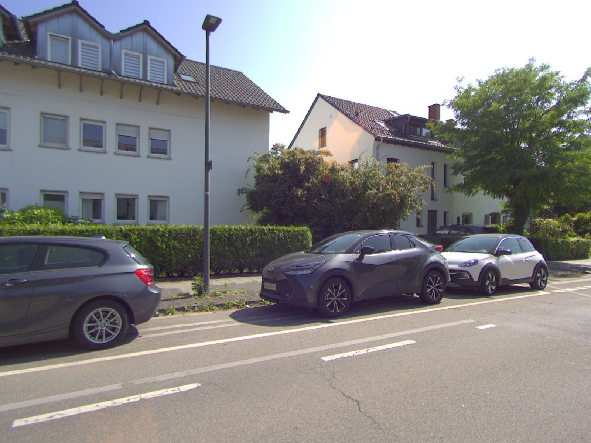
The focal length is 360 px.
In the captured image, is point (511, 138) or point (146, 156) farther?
point (511, 138)

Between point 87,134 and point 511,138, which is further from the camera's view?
point 511,138

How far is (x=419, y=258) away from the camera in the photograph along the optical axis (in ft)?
25.1

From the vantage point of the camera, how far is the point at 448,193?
80.9 ft

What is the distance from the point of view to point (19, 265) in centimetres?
422

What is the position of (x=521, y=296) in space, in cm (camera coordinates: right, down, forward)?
(481, 153, 779)

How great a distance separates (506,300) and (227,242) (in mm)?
7250

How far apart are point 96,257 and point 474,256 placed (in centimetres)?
820

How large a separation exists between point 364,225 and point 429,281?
7206mm

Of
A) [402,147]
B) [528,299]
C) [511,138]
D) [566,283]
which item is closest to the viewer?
[528,299]

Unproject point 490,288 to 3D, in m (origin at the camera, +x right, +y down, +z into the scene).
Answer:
(4.69, 1.54, 8.81)

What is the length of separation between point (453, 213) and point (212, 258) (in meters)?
19.7

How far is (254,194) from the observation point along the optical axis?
15883mm

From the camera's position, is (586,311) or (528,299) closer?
(586,311)

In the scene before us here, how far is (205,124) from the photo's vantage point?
7.98 m

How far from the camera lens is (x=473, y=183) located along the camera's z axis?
24240 mm

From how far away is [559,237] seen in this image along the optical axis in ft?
66.8

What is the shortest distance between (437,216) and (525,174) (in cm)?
637

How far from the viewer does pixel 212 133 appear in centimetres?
1646

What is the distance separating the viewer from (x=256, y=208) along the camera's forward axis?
17539mm

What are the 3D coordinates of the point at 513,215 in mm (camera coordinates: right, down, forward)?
(12269, -326, 20639)

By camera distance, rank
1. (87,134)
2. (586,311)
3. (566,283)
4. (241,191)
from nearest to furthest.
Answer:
1. (586,311)
2. (566,283)
3. (87,134)
4. (241,191)

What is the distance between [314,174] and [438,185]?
12985 millimetres
